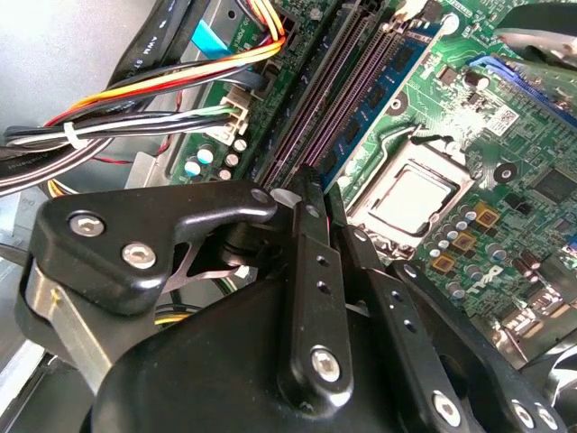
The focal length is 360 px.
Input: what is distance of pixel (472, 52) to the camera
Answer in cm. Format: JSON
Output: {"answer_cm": 15.8}
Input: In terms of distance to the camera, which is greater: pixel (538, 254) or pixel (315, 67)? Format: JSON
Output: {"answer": "pixel (538, 254)"}
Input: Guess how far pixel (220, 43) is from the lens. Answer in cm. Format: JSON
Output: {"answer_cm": 12.1}
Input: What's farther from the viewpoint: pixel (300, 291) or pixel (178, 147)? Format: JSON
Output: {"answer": "pixel (178, 147)"}
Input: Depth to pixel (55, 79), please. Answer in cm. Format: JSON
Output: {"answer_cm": 17.7}
